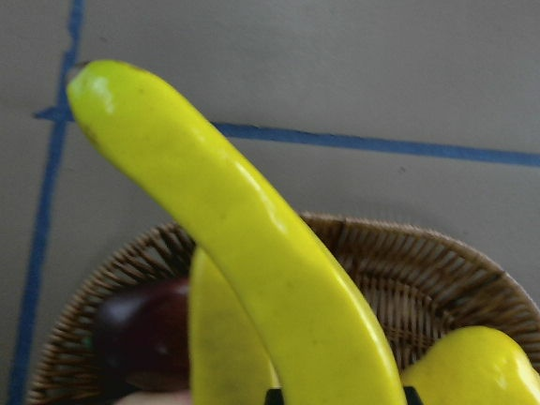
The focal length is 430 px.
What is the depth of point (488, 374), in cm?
23.3
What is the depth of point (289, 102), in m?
0.320
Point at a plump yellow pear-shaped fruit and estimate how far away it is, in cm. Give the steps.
Position in the image: (475, 367)
Edge pixels: (411, 365), (532, 365)
Span in the image = 532 - 411 = 121 px
Actual span: about 6.8 cm
Depth = focal length * actual span / span in the image = 430 * 6.8 / 121 = 24.2 cm
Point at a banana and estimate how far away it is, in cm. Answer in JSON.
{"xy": [320, 330], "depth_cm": 12.2}
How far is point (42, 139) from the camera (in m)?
0.294
